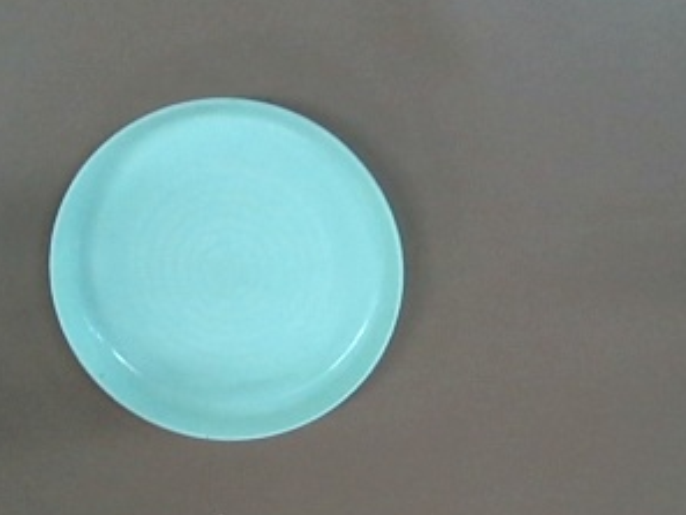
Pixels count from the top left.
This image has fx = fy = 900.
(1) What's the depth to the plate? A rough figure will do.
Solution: 483 mm from the camera.
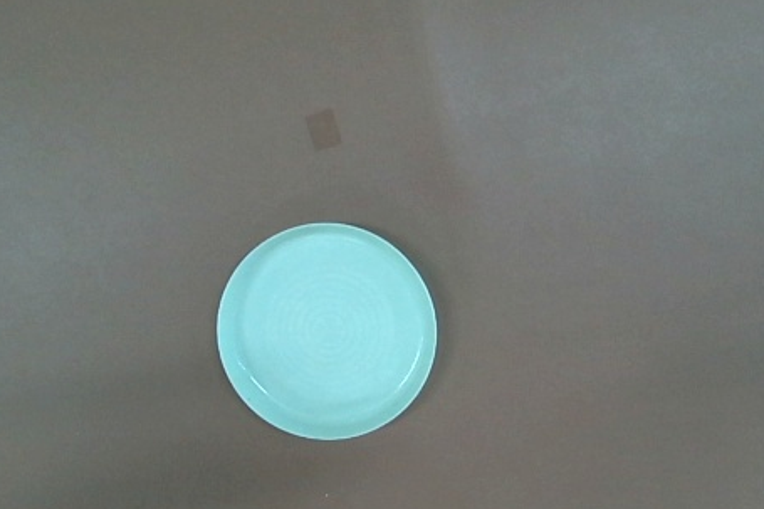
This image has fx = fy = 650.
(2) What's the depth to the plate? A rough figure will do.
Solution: 559 mm from the camera.
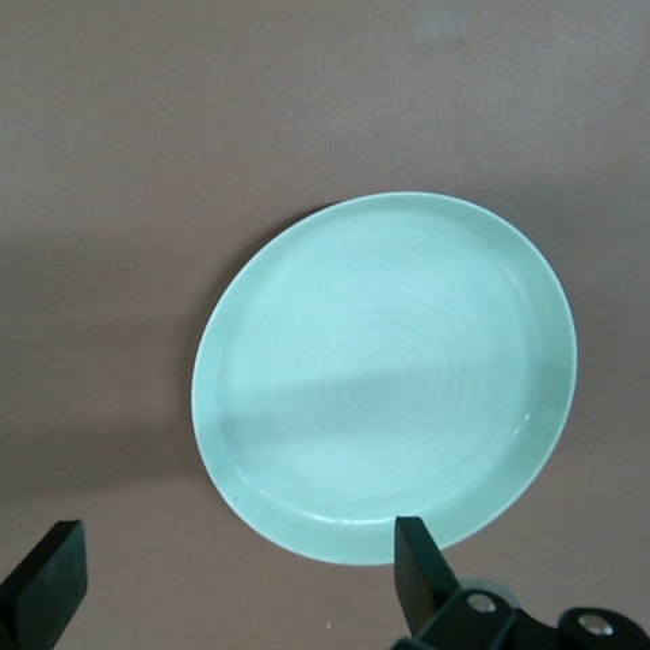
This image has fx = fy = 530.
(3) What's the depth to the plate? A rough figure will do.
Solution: 258 mm from the camera.
